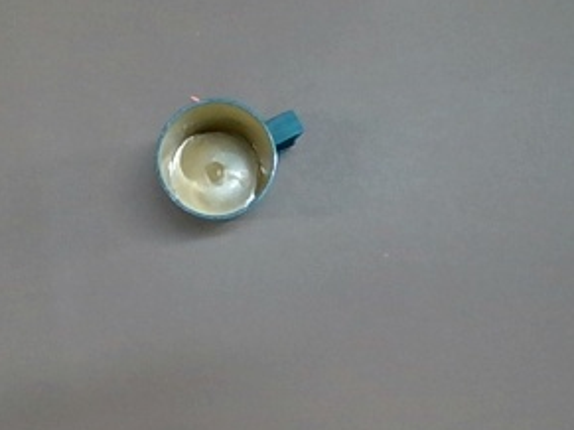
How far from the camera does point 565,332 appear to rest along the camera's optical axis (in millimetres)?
631

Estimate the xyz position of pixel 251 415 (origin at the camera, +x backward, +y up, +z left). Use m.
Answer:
(-0.608, -0.163, 0.029)

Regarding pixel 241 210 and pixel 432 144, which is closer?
pixel 241 210

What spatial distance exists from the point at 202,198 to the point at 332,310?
138 millimetres

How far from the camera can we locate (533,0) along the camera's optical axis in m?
0.64

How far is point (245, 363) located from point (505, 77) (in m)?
0.31

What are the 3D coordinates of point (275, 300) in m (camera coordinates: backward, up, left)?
(-0.615, -0.070, 0.010)

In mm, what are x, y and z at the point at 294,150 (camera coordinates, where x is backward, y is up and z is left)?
(-623, 50, -5)

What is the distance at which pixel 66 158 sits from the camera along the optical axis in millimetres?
608

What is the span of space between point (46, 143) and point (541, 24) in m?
0.41

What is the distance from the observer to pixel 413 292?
62.3 centimetres

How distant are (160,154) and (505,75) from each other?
0.28 meters

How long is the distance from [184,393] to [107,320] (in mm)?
86

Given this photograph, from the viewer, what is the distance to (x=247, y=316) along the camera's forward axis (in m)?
0.61

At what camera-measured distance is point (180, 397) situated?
1.984 feet

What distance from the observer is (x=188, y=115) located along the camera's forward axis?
57.5cm

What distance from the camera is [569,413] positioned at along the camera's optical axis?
24.71 inches

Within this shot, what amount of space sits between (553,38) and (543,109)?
5.6 centimetres

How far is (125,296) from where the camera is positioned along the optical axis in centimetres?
60.6
